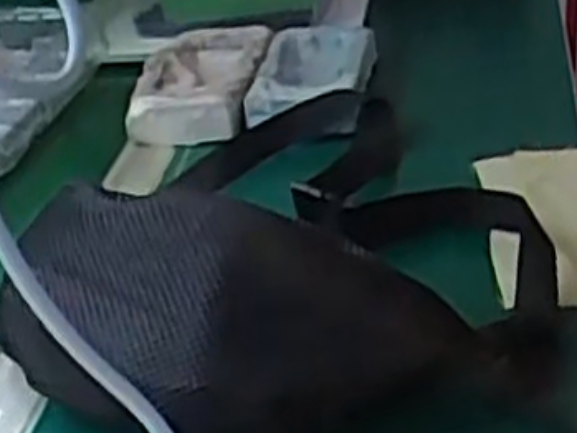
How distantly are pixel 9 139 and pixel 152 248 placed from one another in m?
0.231

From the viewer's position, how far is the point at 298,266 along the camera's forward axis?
1.787 feet

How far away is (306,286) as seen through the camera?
539mm

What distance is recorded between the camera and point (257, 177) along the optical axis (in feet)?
2.561

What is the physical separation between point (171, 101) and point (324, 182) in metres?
0.175

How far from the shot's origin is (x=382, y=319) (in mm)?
533

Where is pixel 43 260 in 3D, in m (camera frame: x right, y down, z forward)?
(-0.122, 0.022, 0.581)

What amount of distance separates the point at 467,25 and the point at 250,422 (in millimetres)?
686

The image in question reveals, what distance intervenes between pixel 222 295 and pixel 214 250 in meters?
0.024

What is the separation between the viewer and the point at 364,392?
0.519 meters

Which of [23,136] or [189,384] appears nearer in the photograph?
[189,384]

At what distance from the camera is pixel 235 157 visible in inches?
31.21

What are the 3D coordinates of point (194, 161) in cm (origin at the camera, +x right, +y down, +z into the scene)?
(-6.6, -3.9, 81.0)

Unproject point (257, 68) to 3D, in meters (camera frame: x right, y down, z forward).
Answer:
(-0.023, -0.110, 0.859)

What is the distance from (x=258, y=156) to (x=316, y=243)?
0.249 meters

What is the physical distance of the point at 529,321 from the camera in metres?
0.590

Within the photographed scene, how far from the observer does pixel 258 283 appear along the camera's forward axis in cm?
53.6

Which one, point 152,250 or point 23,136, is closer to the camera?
point 152,250

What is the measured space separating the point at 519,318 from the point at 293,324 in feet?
0.444

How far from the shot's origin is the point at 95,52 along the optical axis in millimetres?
908

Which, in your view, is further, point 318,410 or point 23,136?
point 23,136
